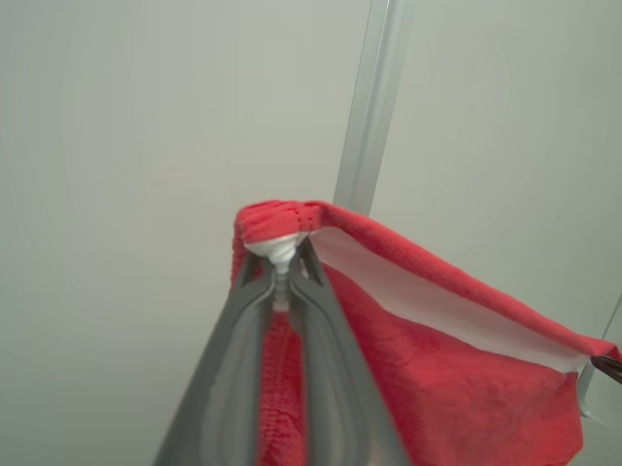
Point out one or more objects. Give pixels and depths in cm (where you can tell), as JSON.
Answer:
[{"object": "plain off-white wall", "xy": [50, 194], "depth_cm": 30.7}, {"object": "garment", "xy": [438, 375]}, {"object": "slim aluminium post", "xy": [368, 103], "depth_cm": 42.5}]

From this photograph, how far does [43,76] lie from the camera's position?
0.265 metres

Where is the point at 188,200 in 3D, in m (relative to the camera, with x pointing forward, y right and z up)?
(0.377, -0.152, 0.040)

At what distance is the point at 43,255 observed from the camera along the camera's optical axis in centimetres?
32.2

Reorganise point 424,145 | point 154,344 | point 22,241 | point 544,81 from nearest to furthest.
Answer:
point 22,241, point 154,344, point 424,145, point 544,81

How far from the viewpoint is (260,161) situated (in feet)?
1.301

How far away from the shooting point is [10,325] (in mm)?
326

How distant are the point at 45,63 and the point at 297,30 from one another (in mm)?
273

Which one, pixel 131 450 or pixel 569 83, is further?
pixel 569 83

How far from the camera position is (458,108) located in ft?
1.556

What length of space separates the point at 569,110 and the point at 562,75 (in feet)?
0.199

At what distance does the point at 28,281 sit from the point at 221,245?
22.8 cm

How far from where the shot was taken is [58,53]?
26.5cm

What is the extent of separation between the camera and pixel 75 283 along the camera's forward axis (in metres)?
0.348

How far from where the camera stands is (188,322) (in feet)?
1.397

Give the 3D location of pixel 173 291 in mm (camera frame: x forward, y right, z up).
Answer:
(405, -184, -79)

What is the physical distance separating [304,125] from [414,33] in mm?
191

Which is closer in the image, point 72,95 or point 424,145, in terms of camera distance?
point 72,95
